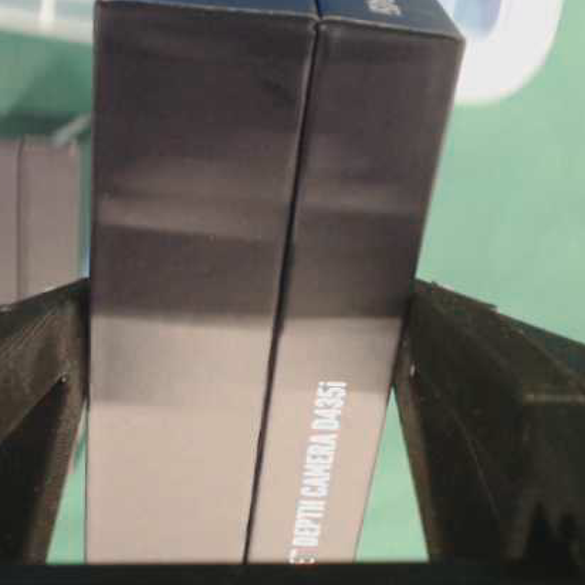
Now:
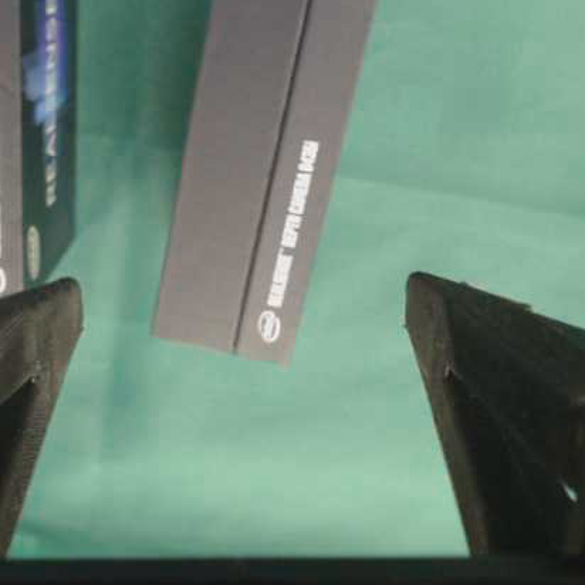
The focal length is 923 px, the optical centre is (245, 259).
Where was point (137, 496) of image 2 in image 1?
out of view
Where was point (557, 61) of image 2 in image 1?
[531, 244]
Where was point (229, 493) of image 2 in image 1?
out of view
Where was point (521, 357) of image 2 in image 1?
on the gripper
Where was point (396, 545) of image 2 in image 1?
out of view
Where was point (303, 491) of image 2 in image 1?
out of view
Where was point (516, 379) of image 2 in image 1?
on the gripper
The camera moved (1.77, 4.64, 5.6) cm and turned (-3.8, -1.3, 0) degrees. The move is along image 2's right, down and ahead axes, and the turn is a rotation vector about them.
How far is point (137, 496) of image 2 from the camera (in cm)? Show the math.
Match in image 1: out of view, so can't triangulate
Estimated depth ≈ 46.9 cm
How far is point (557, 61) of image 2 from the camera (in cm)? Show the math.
Match in image 1: (531, 244)
Lens distortion: small
With the camera's turn undone = (531, 244) rotated by (3.8, 1.3, 0) degrees = (555, 182)
Shift in y = 182 - 61 = 121 px
Pixels from centre = 182 - 259 = -77 px
Depth = (focal length · move down - pixels from centre · move ahead) / shift = (923 · 4.64 - (-77) · 5.6) / 121 = (4282.72 - (-431.2)) / 121 = 4713.92 / 121 = 39.0 cm
